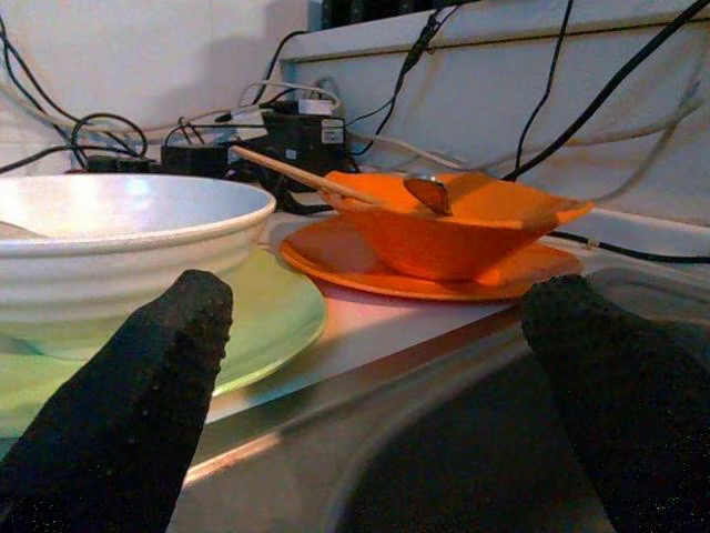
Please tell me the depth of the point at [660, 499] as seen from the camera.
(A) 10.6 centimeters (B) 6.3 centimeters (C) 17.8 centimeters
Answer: B
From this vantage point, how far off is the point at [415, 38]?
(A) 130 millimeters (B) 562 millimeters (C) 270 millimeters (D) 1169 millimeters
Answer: B
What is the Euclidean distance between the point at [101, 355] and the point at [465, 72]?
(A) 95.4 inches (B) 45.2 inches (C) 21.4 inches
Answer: C
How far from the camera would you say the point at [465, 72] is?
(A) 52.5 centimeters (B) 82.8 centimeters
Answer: A
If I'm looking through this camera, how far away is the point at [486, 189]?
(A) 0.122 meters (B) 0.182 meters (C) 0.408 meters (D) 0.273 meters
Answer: C
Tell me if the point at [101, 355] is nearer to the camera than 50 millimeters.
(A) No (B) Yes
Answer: A
